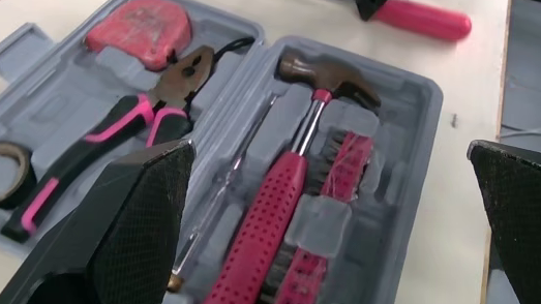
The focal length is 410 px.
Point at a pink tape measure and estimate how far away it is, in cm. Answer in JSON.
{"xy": [140, 26], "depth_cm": 28.1}
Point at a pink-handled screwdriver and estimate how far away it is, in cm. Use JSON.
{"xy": [423, 21], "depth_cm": 32.2}
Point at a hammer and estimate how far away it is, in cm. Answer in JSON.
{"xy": [293, 173], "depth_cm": 22.5}
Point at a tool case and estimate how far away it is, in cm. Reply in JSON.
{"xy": [415, 131], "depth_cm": 25.8}
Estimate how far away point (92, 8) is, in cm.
31.7
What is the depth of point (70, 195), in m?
0.213
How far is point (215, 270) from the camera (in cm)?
19.7
